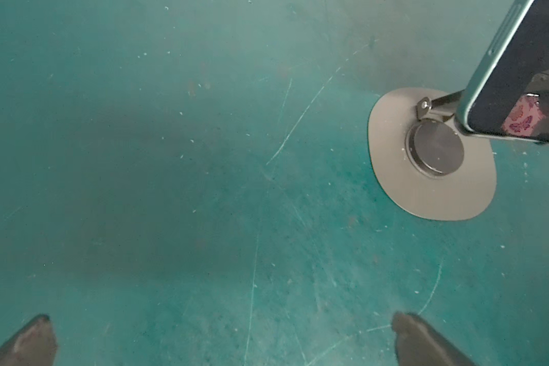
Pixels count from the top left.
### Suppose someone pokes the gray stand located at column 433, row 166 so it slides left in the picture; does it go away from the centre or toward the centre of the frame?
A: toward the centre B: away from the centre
A

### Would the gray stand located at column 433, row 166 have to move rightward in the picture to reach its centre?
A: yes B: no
B

